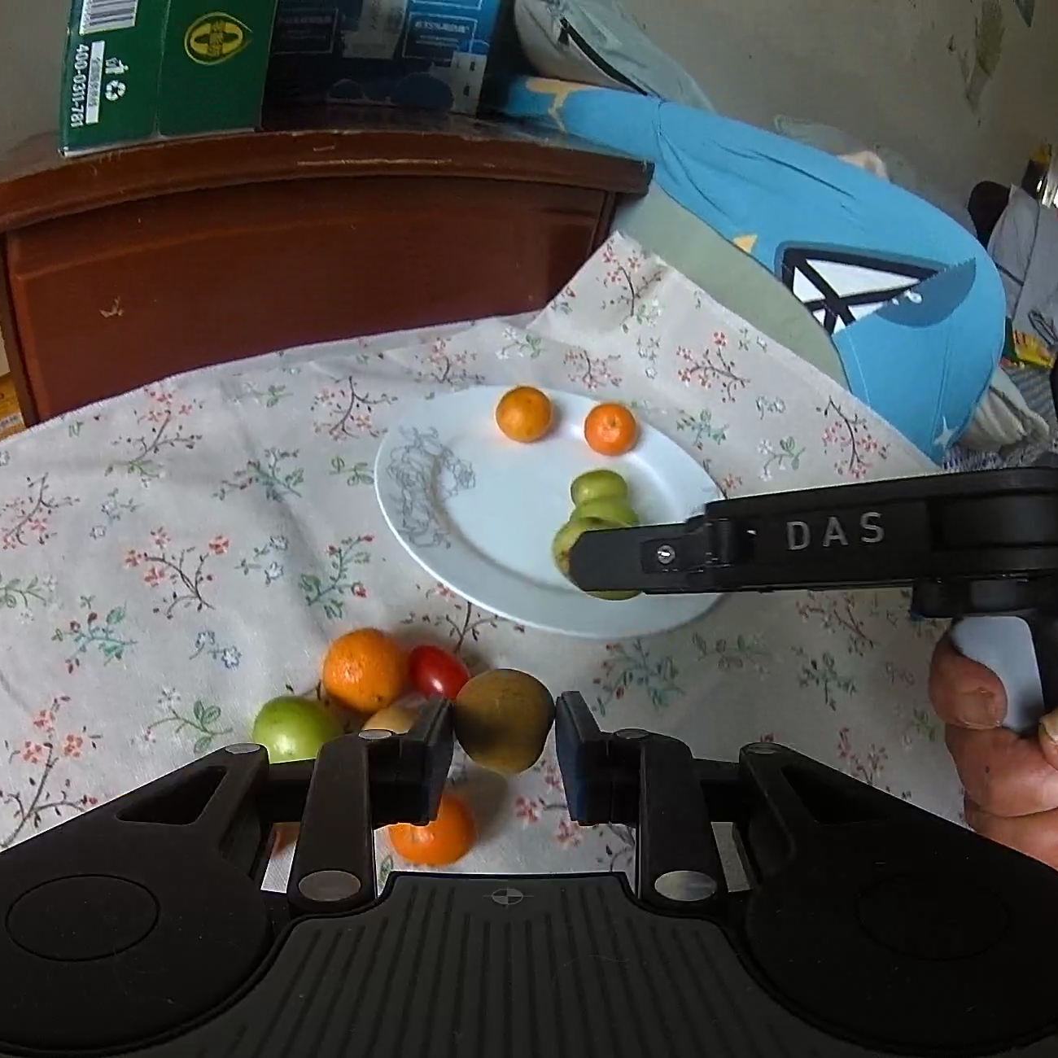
<question>Considering only the vertical axis of the image, is the brown-green fruit located at (505,706) down or up from the blue carton located at (401,53)?</question>
<answer>down</answer>
<question>Imagine the robot picked up the blue carton located at (401,53) and placed it at the brown-green fruit located at (505,706). Would it have moved the object closer to the camera or farther from the camera?</question>
<answer>closer</answer>
<question>To bring the white plate located at (478,504) over to the brown-green fruit located at (505,706), does the robot need to move it down or up in the image?</question>
<answer>down</answer>
<question>Which way does the white plate located at (478,504) need to move relative to the camera to reach the brown-green fruit located at (505,706), farther or closer?</question>
<answer>closer</answer>
<question>Is the brown-green fruit located at (505,706) narrow enough to fit between fingers that open to 40 millimetres? Answer yes or no.</question>
<answer>yes</answer>
